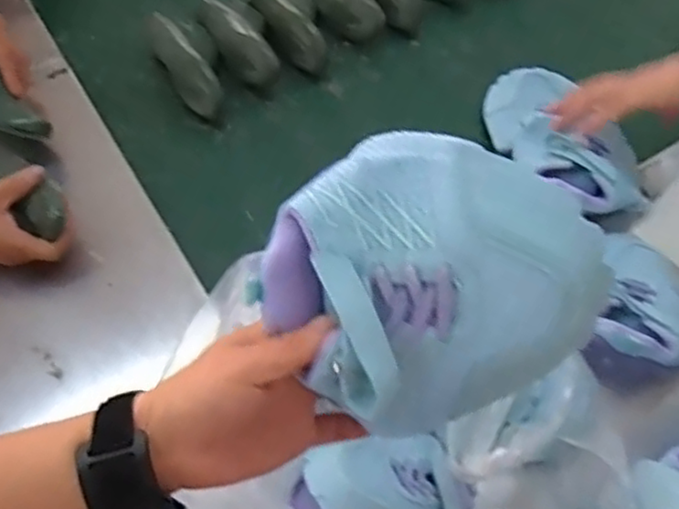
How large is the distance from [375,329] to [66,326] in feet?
1.522

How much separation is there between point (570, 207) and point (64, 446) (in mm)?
266

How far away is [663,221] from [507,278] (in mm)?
565

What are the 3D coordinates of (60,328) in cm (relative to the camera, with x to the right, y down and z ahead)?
(-28.6, 7.6, 68.0)

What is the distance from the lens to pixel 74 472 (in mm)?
325

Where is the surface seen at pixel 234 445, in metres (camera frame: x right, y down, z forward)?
(-0.053, 0.094, 0.337)

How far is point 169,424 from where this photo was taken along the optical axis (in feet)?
1.076

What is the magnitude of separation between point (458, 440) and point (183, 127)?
1.650ft

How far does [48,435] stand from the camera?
327 mm

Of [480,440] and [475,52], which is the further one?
[475,52]

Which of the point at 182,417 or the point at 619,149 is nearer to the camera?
the point at 182,417

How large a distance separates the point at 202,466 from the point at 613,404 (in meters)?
0.500

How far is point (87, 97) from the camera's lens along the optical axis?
80.4 cm

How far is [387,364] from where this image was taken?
0.328 meters

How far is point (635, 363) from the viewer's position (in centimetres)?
70.4

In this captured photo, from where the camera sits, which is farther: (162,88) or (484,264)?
(162,88)

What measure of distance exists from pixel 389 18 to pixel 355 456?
24.26 inches

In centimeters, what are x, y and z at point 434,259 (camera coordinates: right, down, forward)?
(4.4, 0.2, 33.0)

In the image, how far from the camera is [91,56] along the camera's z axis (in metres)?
0.890

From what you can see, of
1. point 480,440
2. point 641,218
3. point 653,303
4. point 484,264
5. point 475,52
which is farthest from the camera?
point 475,52

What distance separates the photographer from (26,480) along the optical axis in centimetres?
32.0

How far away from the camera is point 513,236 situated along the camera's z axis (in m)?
0.322

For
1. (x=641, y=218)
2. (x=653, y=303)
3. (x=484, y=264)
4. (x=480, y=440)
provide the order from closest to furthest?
(x=484, y=264) → (x=480, y=440) → (x=653, y=303) → (x=641, y=218)
